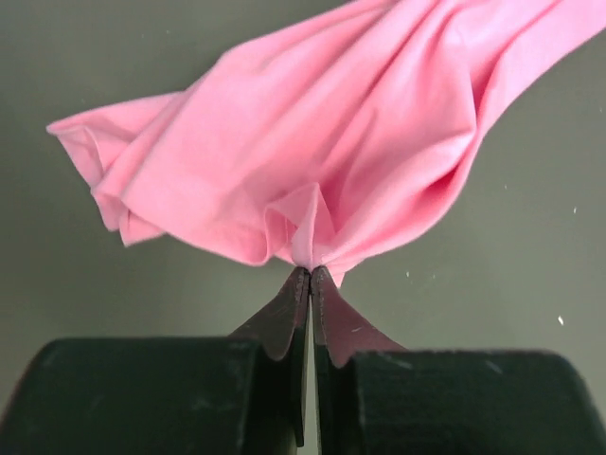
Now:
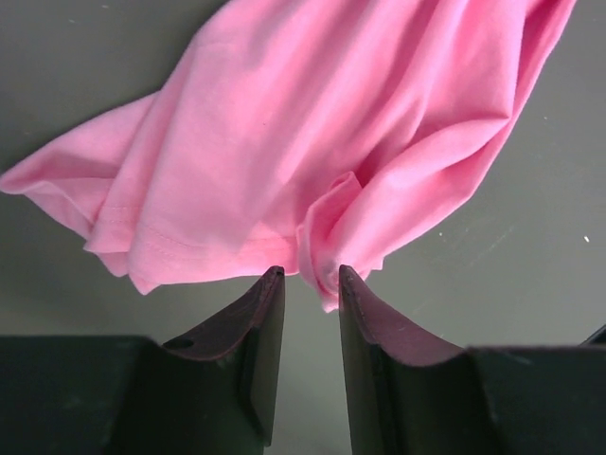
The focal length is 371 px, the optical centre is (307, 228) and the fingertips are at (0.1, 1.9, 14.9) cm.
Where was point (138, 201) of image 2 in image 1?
[141, 159]
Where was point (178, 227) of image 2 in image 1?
[165, 189]
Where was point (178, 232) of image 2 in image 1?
[164, 195]
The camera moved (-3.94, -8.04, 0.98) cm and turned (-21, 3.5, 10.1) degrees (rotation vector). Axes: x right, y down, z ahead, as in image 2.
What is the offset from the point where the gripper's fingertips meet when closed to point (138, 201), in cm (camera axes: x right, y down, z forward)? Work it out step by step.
Same point in image 1: (141, 159)
Lens distortion: small
Without the rotation = (141, 159) rotated by (21, -3.5, -10.1) degrees = (63, 36)
Disparity in y = 36 - 201 = -165 px
Pixels from centre = 36 - 228 = -192 px
Depth = (focal length · move down - pixels from centre · move ahead) / disparity = (371 · (-8.04) - (-192) · 0.98) / (-165) = (-2982.84 - (-188.16)) / (-165) = -2794.68 / (-165) = 16.9 cm
Right of the camera = (x - centre x) · depth / focal length = (138 - 307) · 16.9 / 371 = -7.7 cm
Down from the camera = (y - centre y) · depth / focal length = (201 - 228) · 16.9 / 371 = -1.2 cm
Offset = (right, down, depth) - fingertips = (-7.7, -1.2, 16.9) - (0.1, 1.9, 14.9) = (-7.8, -3.1, 2.0) cm
Would closing now pinch that exact spot? no
